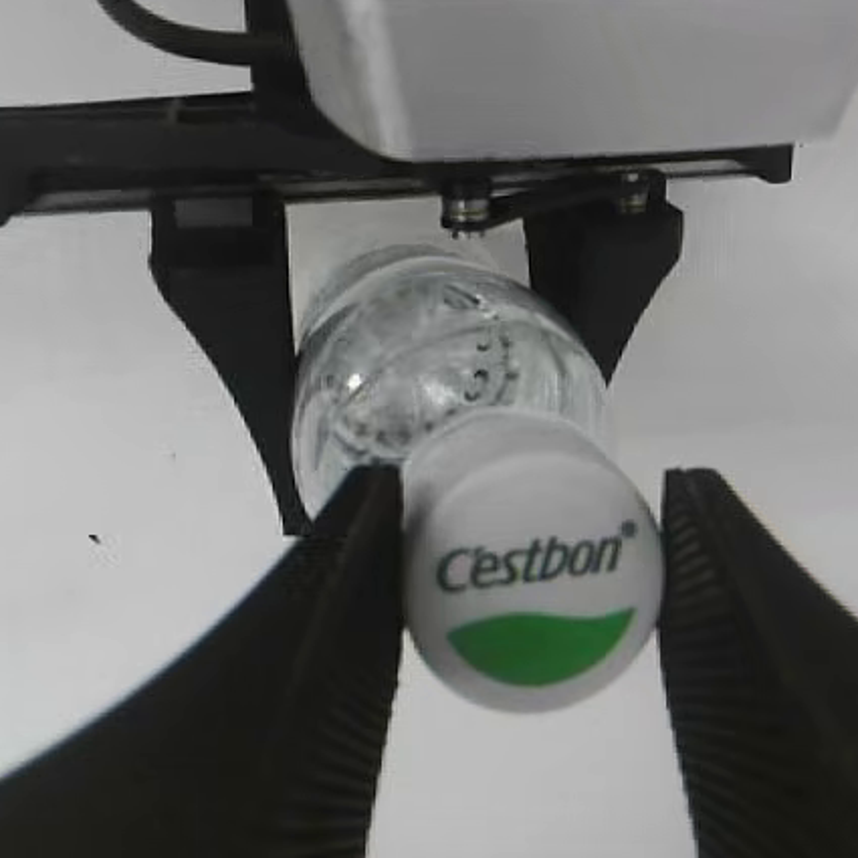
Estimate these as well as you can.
Query: How far off are the gripper fingertips from the white cap seen at <531, 586>? Reply in plain English.
Result: From the end effector fingertips to the white cap seen at <531, 586> it is 1 centimeter.
